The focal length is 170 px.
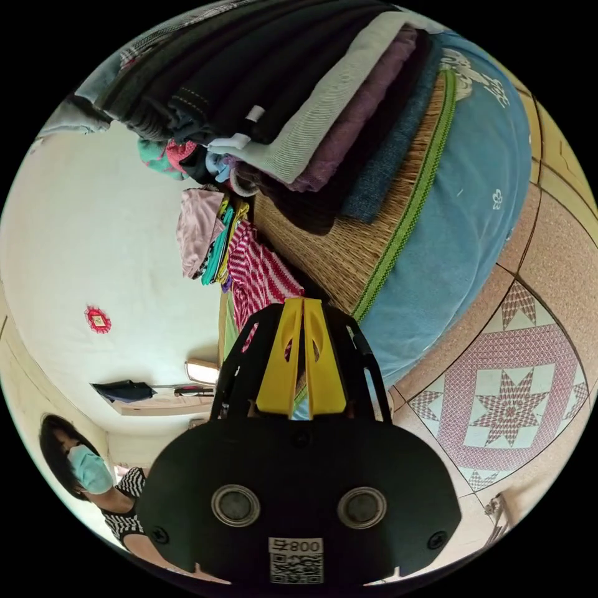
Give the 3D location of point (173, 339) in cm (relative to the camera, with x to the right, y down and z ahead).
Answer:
(-85.8, 24.3, 101.6)

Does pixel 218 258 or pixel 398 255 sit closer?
pixel 398 255

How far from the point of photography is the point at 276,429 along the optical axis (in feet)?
0.154

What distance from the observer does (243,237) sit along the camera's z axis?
0.350 m

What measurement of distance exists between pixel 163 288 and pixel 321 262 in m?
0.965

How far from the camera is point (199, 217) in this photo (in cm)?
39.2

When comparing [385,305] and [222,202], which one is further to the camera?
[222,202]

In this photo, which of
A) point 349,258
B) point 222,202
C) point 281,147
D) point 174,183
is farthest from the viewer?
point 174,183

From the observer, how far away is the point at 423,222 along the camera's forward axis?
3.57 inches

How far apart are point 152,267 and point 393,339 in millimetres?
1004

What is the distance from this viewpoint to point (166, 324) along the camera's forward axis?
91.9 centimetres

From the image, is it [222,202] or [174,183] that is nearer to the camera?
[222,202]

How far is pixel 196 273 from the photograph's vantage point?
486 mm

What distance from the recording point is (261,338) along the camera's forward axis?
8.6 centimetres

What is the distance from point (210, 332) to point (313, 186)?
4.077 feet

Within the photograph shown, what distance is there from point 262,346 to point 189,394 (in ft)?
6.032

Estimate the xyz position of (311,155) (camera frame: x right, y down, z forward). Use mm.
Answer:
(8, -80, 74)

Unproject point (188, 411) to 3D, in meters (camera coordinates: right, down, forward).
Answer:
(-1.376, 1.345, 1.703)

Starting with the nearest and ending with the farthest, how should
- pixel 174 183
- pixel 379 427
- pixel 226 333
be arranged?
pixel 379 427
pixel 174 183
pixel 226 333

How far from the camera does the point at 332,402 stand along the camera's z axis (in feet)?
0.202

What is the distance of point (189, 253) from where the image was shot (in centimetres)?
43.4

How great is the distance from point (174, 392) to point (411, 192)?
6.796ft

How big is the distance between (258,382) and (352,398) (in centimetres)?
3.9
